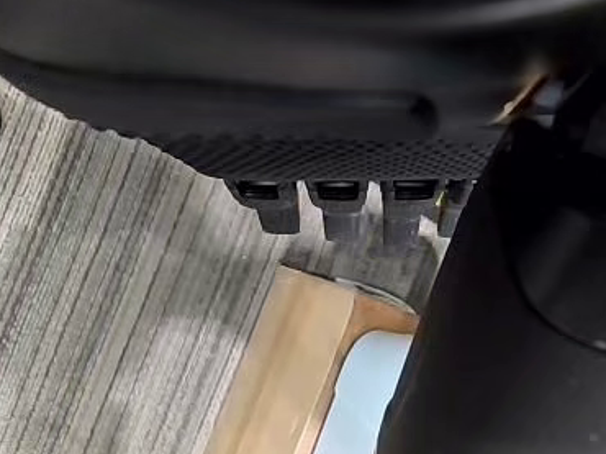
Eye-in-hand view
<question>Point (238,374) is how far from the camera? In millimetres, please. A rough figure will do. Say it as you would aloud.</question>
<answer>six hundred one millimetres</answer>
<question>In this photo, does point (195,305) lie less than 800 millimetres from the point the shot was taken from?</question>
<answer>yes</answer>
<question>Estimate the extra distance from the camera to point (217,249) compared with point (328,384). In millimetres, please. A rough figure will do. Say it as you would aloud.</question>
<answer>ninety-nine millimetres</answer>
